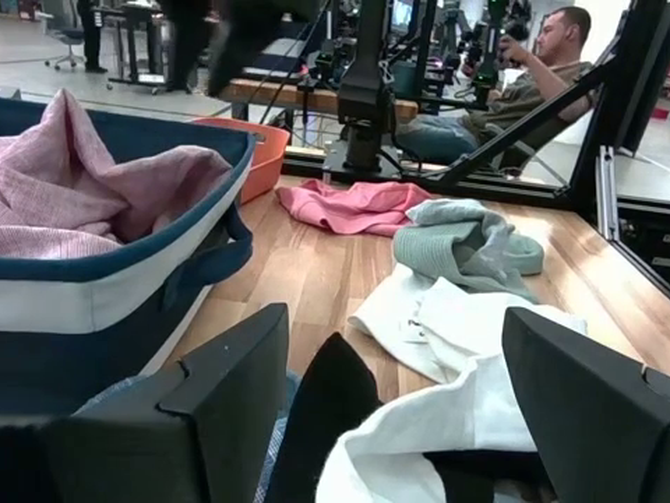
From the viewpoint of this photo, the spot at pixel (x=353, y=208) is sixty-three centimetres away.
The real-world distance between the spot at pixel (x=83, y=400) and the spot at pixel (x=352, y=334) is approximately twenty-one centimetres.
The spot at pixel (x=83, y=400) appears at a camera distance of twenty-three centimetres.
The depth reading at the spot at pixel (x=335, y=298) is forty-three centimetres.
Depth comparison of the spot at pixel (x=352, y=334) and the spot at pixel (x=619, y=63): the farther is the spot at pixel (x=619, y=63).
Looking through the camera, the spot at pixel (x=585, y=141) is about seventy-two centimetres away.
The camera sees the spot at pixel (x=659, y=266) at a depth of seventy-eight centimetres.
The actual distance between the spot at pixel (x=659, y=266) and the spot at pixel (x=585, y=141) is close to twenty-eight centimetres.
